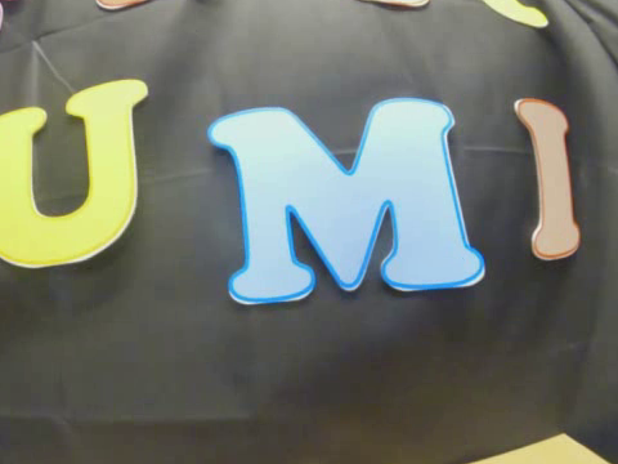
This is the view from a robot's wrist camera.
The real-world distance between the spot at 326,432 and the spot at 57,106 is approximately 73.0 cm.
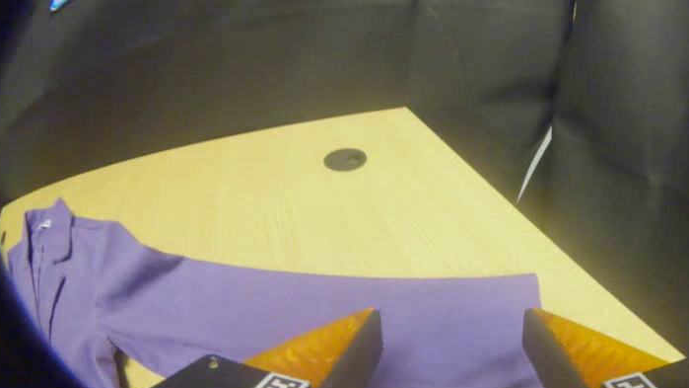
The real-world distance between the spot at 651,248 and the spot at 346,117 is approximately 57.8 cm.
